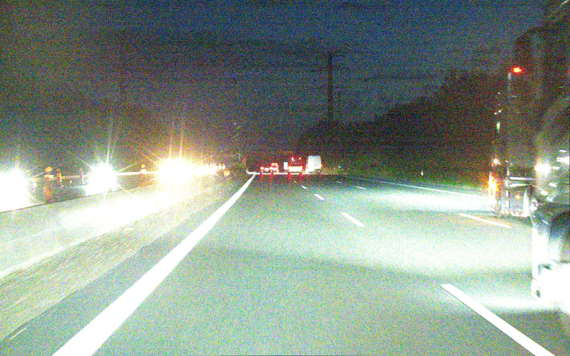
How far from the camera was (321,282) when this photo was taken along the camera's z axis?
41.7 feet

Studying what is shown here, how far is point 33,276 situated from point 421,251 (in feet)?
22.5

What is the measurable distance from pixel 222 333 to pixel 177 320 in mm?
750

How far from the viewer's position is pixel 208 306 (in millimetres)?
10444

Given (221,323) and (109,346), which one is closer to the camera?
(109,346)

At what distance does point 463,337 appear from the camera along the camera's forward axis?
886 cm

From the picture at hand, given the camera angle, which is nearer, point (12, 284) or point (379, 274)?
point (12, 284)

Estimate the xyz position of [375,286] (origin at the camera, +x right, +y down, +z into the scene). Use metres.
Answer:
(1.11, 1.35, 12.31)

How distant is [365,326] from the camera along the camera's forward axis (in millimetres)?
9427

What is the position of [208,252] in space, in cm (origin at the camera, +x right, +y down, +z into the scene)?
(-124, 129, 1693)

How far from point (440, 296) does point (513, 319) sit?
166 cm

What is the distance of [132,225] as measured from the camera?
23243 mm

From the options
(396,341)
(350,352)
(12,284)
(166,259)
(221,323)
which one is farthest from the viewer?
(166,259)

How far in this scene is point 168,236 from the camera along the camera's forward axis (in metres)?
20.0

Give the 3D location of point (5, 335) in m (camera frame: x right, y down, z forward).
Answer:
(-2.38, 1.37, 8.73)

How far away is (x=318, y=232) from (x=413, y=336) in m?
12.7

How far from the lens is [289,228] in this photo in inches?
887

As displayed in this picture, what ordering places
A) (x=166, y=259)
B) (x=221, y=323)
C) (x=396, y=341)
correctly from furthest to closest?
(x=166, y=259)
(x=221, y=323)
(x=396, y=341)

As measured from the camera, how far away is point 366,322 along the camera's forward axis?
31.7 feet

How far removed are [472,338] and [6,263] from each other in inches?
272

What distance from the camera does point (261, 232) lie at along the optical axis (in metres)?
21.4

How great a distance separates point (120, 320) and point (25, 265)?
191 inches

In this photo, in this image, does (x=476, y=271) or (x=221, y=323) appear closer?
(x=221, y=323)
